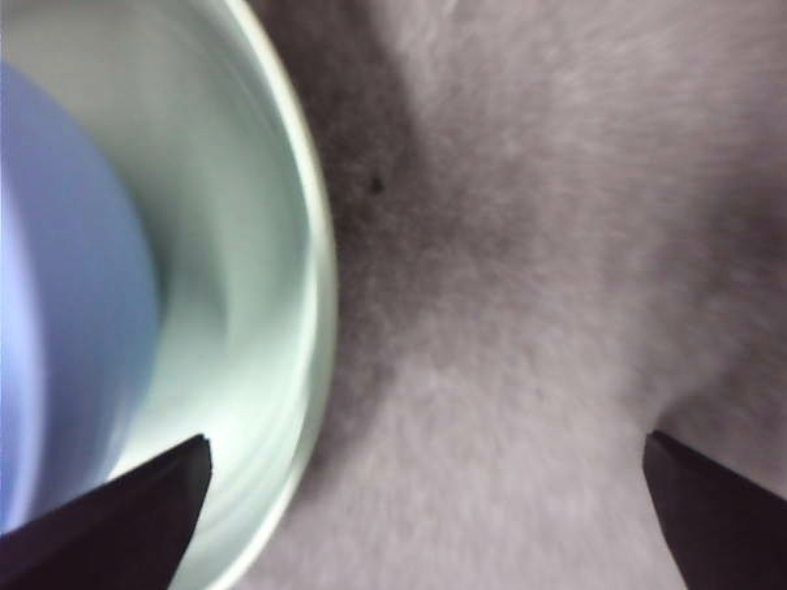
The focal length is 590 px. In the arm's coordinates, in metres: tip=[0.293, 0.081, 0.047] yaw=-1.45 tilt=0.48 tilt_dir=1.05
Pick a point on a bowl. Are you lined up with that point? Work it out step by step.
Bowl: at (52, 300)
Where the gripper would land: (464, 425)
Gap right in the picture ≈ -0.061 m
Gap up in the picture ≈ 0.032 m
Picture right, in the arm's axes = (cos(yaw), sin(yaw)) = (cos(-1.45), sin(-1.45)) = (0.121, -0.993)
Picture up, in the arm's axes = (-sin(yaw), cos(yaw)) = (0.993, 0.121)
Move = gap right · picture right + gap up · picture up = -0.061 · (0.121, -0.993) + 0.032 · (0.993, 0.121) = (0.024, 0.064) m
New position = tip + move = (0.293, 0.081) + (0.024, 0.064) = (0.317, 0.145) m
Length of the move = √(0.024² + 0.064²) = 0.068 m
Lined up (within 0.02 m)? 0.068 ≥ 0.02, so no
